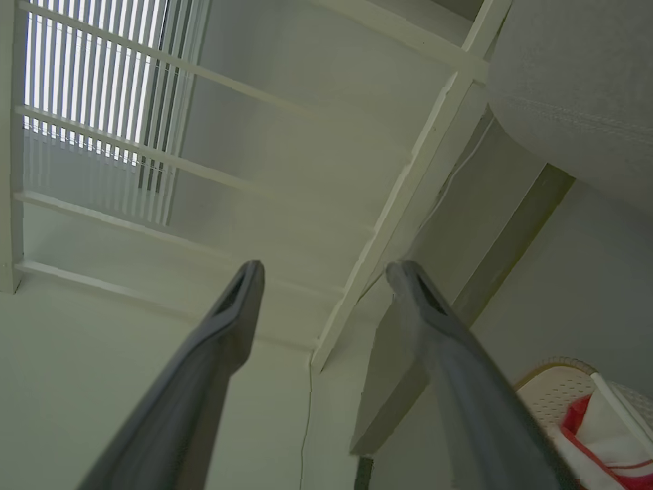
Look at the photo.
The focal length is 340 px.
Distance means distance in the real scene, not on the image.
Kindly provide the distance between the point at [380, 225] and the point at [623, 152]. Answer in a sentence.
Going straight from the point at [380, 225] to the point at [623, 152] covers 57.3 centimetres.

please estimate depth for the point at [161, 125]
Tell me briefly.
The depth of the point at [161, 125] is 80.5 centimetres.

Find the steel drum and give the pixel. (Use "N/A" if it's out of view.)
N/A

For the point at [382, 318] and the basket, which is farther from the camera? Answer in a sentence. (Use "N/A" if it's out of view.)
Measured from the camera, the farther of the point at [382, 318] and the basket is the point at [382, 318].

